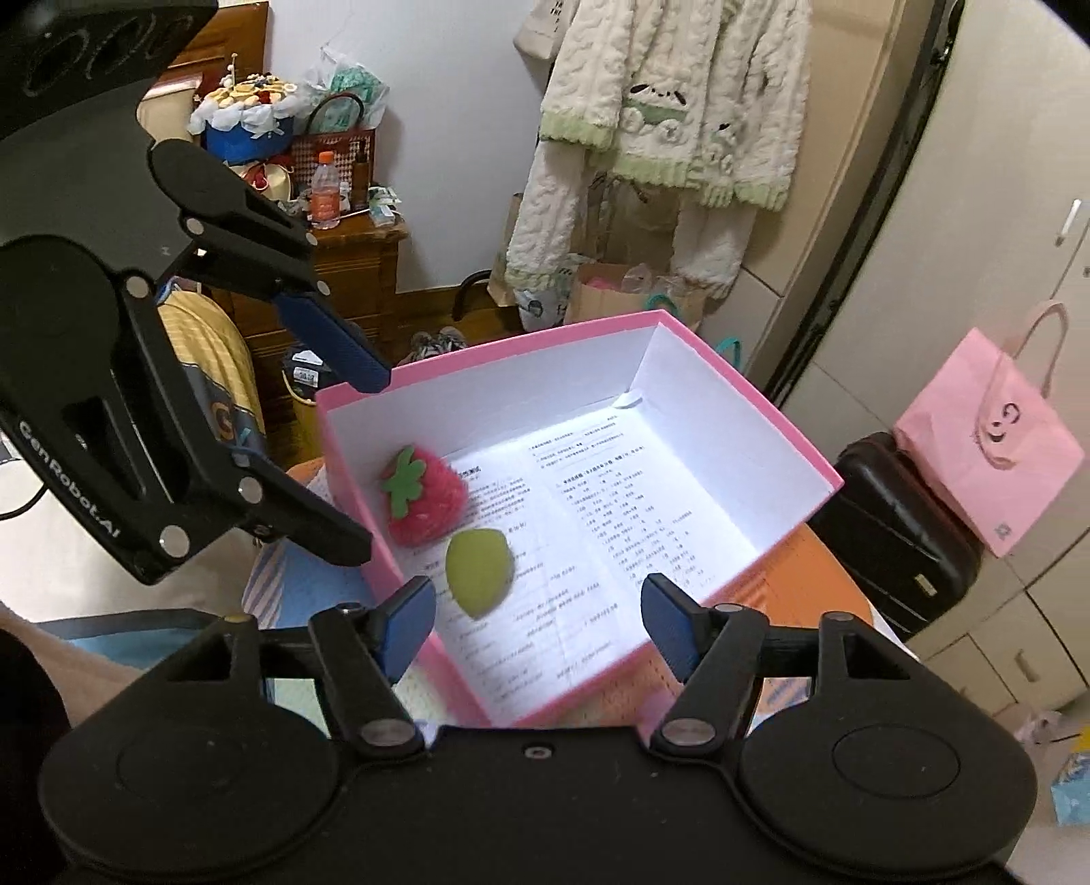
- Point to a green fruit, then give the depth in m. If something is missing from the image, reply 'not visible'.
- x=477, y=562, 0.317 meters
